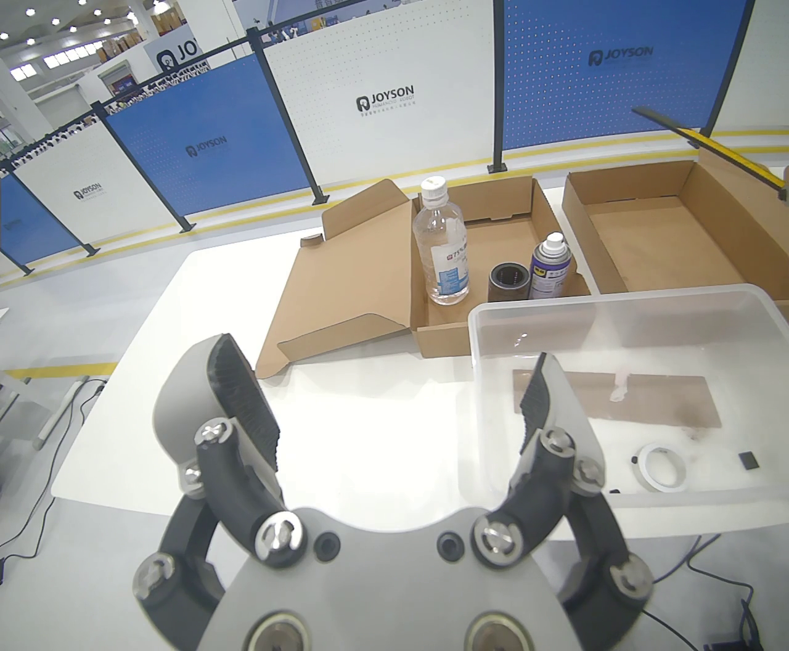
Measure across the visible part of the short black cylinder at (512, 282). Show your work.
Actual span: about 5.0 cm
Endpoints: (489, 282), (530, 282)
Span in the image = 530 - 489 = 41 px
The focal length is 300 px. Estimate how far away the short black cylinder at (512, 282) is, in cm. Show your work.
Distance = focal length * actual span / span in the image = 300 * 5.0 / 41 = 36.6 cm
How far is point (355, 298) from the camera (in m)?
0.454
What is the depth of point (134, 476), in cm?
41.3
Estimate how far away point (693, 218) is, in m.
0.453
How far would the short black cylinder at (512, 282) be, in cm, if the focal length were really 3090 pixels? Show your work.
Distance = focal length * actual span / span in the image = 3090 * 5.0 / 41 = 376.8 cm
